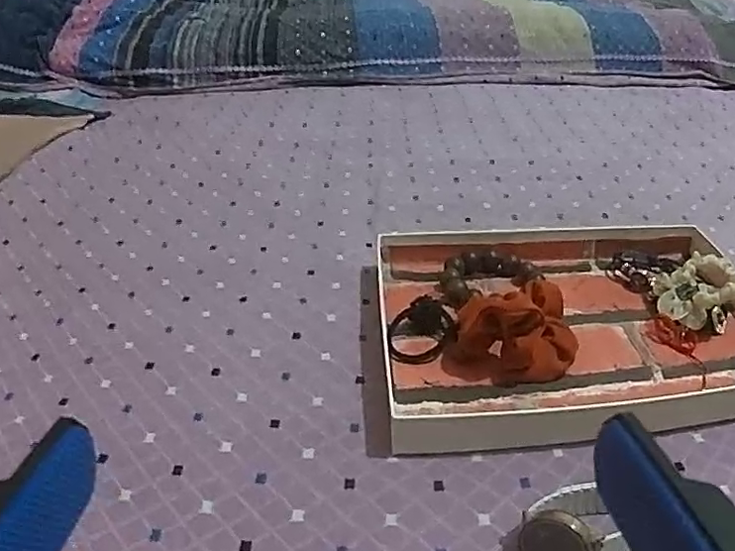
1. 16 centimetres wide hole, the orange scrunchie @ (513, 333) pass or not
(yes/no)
yes
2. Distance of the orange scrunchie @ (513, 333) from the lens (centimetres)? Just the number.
41.0
